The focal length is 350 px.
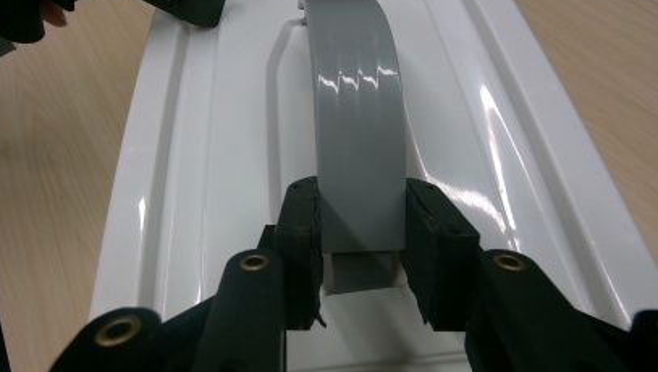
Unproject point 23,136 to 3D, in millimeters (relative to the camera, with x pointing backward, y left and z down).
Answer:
(-329, 289, -47)

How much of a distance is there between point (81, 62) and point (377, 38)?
39.5cm

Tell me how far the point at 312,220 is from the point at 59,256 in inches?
11.14

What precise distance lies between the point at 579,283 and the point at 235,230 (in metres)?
0.121

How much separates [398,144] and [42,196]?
332mm

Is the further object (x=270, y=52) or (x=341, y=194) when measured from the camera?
(x=270, y=52)

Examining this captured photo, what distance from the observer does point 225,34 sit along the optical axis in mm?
184

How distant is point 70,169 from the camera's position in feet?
1.006

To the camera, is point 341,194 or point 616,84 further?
point 616,84

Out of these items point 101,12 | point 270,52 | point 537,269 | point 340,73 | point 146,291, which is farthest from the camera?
point 101,12

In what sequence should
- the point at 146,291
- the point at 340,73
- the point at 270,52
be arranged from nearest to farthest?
1. the point at 340,73
2. the point at 146,291
3. the point at 270,52

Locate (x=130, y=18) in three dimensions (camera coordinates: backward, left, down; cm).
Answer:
(-39.4, 22.5, -19.0)

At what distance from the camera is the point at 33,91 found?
35.6 cm

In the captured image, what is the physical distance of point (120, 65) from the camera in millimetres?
359

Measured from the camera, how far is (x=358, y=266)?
104 millimetres

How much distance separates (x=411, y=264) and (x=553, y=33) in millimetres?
330

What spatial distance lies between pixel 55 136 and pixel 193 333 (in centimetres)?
35.7

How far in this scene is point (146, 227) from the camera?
13.2 cm

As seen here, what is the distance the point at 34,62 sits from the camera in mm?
377

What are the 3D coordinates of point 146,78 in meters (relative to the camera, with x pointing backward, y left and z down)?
(-0.171, 0.089, -0.053)

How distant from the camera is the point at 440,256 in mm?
74

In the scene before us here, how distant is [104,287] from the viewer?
0.119 m
